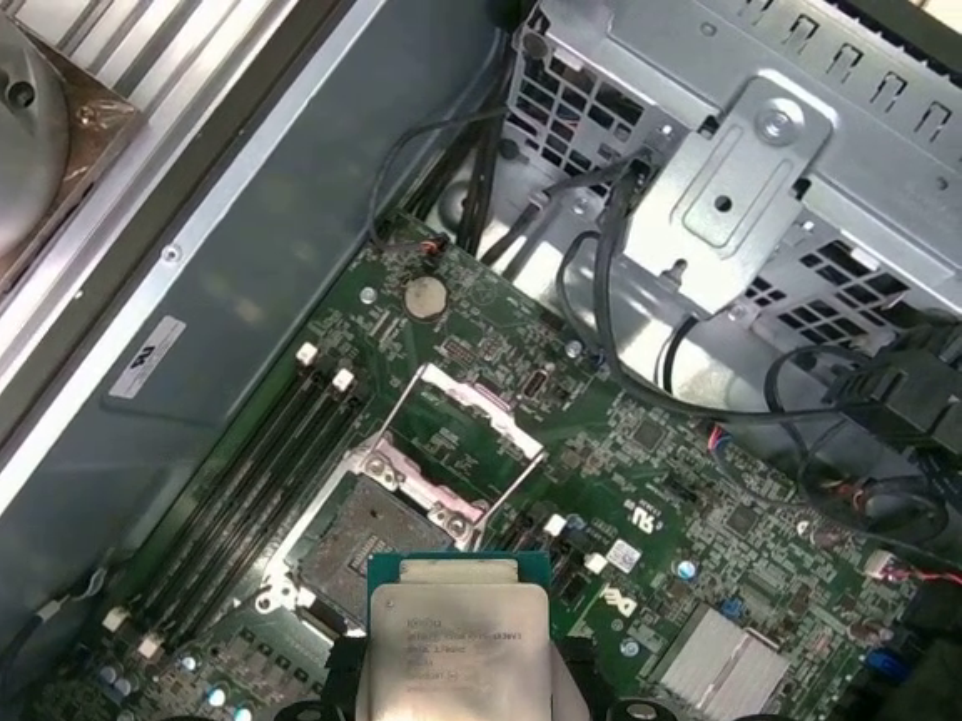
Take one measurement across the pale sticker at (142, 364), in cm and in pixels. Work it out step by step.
Real size ≈ 3.1 cm
Endpoints: (118, 398), (176, 319)
Size in the image = √((176 - 118)² + (398 - 319)²) = 98 px
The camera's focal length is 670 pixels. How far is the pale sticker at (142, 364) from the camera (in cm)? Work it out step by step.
Distance from the camera = focal length · real size / size in the image = 670 · 3.1 / 98 = 21.2 cm
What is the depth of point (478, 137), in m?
0.334
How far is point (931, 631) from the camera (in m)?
0.291
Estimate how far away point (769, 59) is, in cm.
23.8
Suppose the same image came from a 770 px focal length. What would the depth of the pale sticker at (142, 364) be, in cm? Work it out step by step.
Distance from the camera = focal length · real size / size in the image = 770 · 3.1 / 98 = 24.4 cm
